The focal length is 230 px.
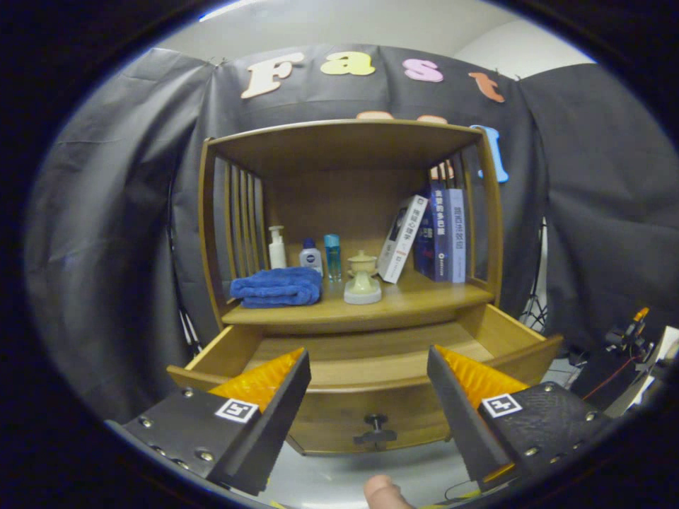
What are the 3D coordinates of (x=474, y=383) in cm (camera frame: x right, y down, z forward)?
(6.4, 7.3, 8.2)

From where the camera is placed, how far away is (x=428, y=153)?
51.1 cm

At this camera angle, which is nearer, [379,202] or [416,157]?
[416,157]

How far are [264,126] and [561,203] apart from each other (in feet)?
4.426

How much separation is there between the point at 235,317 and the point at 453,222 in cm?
52.1

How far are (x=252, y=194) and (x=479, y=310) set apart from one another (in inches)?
26.46

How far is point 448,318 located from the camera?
1.725 ft

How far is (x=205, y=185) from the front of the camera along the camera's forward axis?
362mm

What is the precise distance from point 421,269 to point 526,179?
0.718 metres

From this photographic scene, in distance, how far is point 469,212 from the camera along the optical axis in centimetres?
45.4

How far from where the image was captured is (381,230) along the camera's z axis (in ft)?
2.370

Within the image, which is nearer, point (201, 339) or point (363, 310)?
point (363, 310)

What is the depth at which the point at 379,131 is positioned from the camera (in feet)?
1.287

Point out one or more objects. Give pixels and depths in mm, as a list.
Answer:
- countertop (406, 300): 432 mm
- cream pot (362, 278): 457 mm
- blue towel (277, 286): 434 mm
- drawer (363, 396): 205 mm

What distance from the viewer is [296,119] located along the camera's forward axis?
70.5cm

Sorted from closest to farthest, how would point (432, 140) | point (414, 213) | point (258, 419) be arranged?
point (258, 419) → point (432, 140) → point (414, 213)

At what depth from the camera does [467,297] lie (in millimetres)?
402

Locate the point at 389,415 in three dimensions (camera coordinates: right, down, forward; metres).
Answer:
(0.053, 0.222, 0.210)
